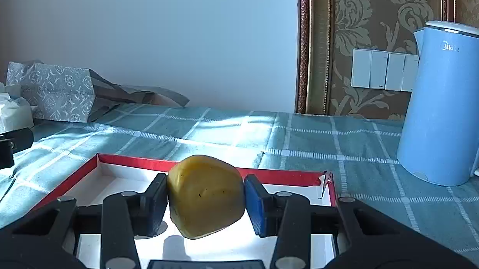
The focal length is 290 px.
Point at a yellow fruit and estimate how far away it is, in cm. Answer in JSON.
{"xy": [205, 197], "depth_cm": 12.1}
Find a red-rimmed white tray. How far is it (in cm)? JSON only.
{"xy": [131, 160], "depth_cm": 38.6}
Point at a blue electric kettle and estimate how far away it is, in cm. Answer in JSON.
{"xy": [449, 109], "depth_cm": 30.1}
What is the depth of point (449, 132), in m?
0.302
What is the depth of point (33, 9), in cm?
91.6
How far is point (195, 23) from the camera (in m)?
0.747
